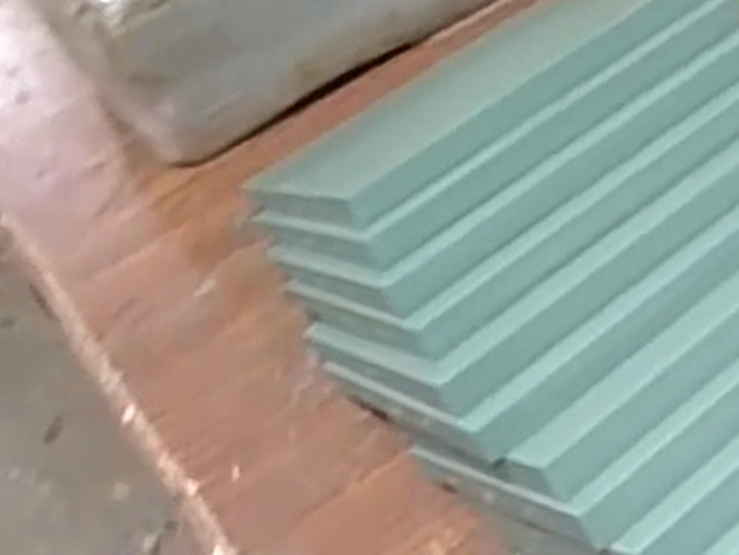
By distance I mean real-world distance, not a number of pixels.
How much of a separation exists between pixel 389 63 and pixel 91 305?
17.1 cm

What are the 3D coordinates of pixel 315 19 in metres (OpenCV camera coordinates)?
(-0.023, -0.110, 0.530)

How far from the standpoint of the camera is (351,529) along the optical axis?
444 mm

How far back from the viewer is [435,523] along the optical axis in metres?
0.438

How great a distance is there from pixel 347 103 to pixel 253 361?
0.429 ft

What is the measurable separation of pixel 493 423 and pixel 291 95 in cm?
24.9

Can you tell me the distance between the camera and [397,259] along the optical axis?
394mm

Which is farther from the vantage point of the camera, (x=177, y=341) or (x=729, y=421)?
(x=177, y=341)

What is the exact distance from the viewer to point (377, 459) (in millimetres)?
462

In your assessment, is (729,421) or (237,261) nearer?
(729,421)

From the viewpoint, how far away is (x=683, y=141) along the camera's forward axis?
1.334 ft

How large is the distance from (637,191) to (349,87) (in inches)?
7.96

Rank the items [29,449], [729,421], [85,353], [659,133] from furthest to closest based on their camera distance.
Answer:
[29,449] > [85,353] > [659,133] > [729,421]

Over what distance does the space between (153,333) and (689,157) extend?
0.226 meters

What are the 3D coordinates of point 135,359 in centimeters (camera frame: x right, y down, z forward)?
(-8.9, 3.1, 49.9)

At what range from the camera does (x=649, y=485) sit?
325 mm

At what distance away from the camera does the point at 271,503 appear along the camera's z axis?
0.459 metres

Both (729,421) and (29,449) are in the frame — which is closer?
(729,421)

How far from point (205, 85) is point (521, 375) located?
22.8 centimetres

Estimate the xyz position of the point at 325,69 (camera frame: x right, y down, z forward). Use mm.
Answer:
(-19, -94, 558)

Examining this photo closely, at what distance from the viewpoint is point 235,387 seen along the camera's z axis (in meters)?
0.487

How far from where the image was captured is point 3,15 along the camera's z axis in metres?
0.614

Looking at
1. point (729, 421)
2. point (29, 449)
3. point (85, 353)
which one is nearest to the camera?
point (729, 421)
